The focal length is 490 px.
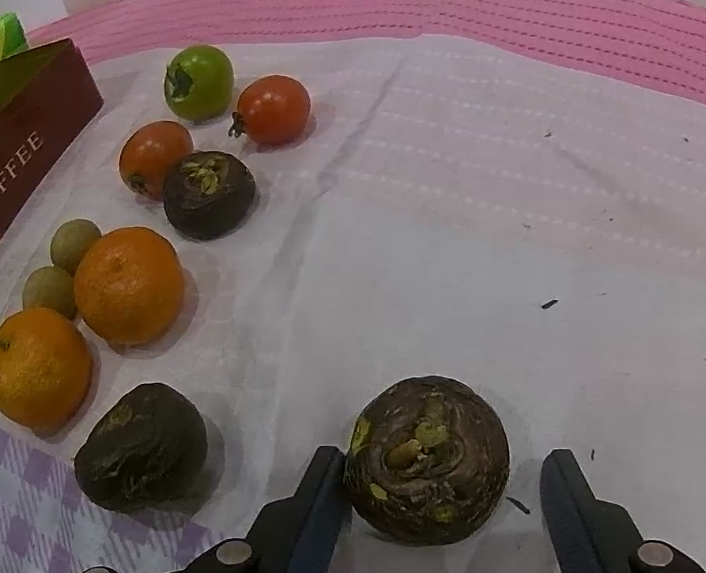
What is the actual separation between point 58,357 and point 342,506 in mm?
102

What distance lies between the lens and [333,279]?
158 mm

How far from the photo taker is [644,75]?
21.5 cm

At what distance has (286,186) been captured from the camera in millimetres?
189

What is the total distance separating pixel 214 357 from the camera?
14.9 centimetres

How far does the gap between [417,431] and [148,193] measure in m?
0.15

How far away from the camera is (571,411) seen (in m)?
0.12

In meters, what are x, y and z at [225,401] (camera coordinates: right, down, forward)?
(-0.039, 0.033, 0.140)

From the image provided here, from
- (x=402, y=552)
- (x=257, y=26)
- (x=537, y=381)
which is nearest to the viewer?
(x=402, y=552)

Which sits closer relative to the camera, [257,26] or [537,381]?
[537,381]

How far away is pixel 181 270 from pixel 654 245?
166 millimetres

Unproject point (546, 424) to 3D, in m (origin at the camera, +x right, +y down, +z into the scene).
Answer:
(0.053, 0.038, 0.123)

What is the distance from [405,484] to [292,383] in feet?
0.17

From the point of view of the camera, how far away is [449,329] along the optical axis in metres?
0.14

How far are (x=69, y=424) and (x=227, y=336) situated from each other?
2.65 inches

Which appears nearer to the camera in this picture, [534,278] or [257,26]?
[534,278]

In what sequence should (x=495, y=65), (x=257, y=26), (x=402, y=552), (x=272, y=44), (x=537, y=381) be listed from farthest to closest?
(x=257, y=26), (x=272, y=44), (x=495, y=65), (x=537, y=381), (x=402, y=552)

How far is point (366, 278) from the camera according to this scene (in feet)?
0.52

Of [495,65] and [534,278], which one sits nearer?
[534,278]

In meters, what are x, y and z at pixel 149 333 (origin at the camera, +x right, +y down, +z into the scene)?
(-0.067, 0.014, 0.149)

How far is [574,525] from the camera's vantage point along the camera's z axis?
79 millimetres

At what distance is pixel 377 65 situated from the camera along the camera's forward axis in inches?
9.16

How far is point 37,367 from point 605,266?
0.621ft
